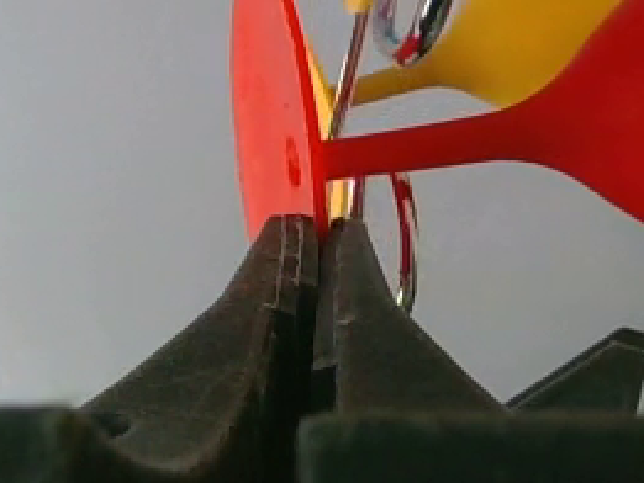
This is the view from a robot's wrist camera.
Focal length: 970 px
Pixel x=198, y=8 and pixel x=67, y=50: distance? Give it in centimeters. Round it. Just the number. 9
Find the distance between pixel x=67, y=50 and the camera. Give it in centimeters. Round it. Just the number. 64
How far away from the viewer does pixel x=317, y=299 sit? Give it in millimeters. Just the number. 112
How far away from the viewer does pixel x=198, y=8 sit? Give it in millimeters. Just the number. 651
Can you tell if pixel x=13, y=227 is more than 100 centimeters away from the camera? No
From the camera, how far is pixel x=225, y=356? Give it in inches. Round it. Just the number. 4
